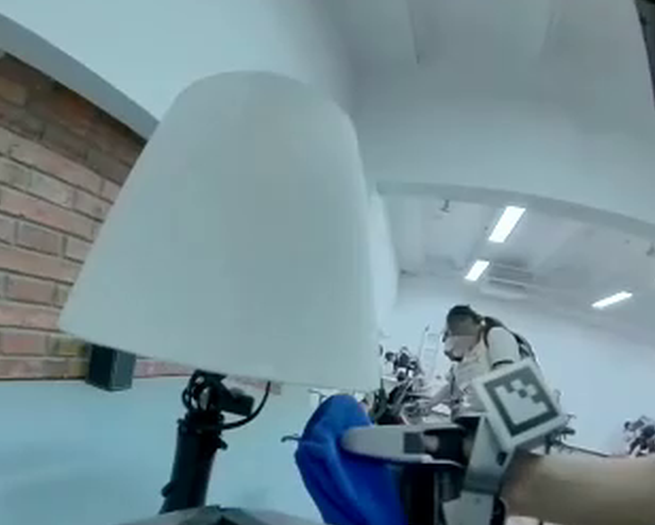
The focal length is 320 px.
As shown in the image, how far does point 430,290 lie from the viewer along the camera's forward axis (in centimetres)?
668.0

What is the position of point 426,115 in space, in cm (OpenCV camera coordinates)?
(73.6, -105.8, 241.8)

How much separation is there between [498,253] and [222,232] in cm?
618.9

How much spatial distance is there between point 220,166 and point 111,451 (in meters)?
0.45

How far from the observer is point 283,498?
14.84 inches

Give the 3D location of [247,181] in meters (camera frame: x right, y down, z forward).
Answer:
(-0.036, -0.039, 0.151)

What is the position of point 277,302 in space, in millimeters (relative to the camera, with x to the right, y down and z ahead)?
(-20, 17, 134)

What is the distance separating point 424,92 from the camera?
2.48 m

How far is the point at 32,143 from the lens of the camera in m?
0.51

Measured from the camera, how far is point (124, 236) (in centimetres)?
13.5

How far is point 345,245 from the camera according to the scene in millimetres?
171

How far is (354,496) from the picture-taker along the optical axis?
0.23 metres

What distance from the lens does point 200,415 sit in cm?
19.4

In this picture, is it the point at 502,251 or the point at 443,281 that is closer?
the point at 502,251

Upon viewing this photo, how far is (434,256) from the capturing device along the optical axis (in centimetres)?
622.6

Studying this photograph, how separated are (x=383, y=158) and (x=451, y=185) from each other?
492 millimetres

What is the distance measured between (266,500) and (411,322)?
641.2cm

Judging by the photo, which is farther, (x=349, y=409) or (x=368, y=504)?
(x=349, y=409)

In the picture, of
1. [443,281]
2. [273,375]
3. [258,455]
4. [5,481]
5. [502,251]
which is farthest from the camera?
[443,281]

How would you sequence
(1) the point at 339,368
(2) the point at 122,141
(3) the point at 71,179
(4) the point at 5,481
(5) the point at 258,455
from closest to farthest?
(1) the point at 339,368 → (4) the point at 5,481 → (5) the point at 258,455 → (3) the point at 71,179 → (2) the point at 122,141

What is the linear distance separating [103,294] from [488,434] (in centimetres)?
28.1

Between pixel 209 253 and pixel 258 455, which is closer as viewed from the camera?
pixel 209 253

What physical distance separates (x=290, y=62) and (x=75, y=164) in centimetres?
115.3
